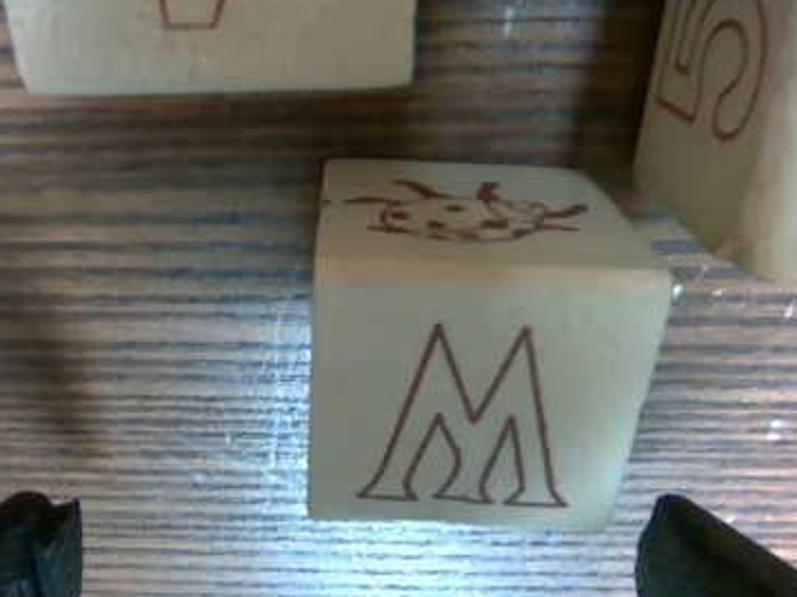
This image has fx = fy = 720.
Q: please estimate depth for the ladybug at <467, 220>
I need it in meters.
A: roughly 0.070 meters
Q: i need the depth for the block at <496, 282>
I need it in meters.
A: roughly 0.061 meters
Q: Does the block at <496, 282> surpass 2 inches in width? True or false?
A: false
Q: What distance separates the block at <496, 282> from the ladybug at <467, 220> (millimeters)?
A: roughly 11 millimeters
